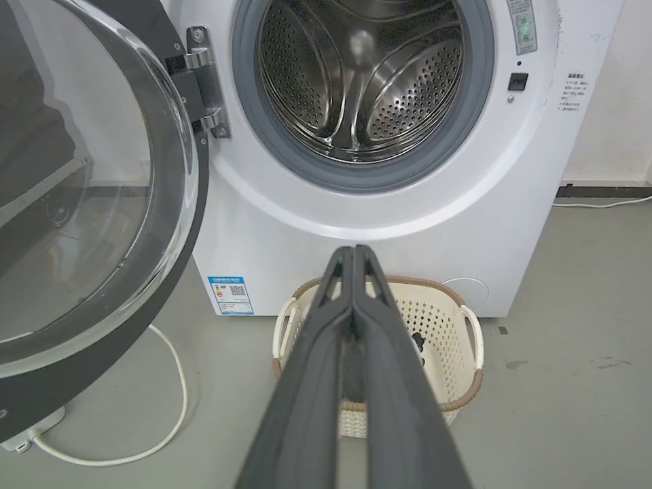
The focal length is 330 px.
The real-world distance between point x=303, y=82 and point x=432, y=281 is approximately 53.6 cm.
From where the picture was taken, point x=432, y=281 is about 57.6 cm away.
The camera sees point x=201, y=325 at a depth of 73.7 cm.
From where the picture was taken, point x=422, y=149 is about 47.4 cm away.
The real-world distance between point x=201, y=325 and point x=149, y=149 is approximately 46.9 cm.
Seen from the camera, of point x=303, y=82 and point x=350, y=236 the further one is point x=303, y=82.
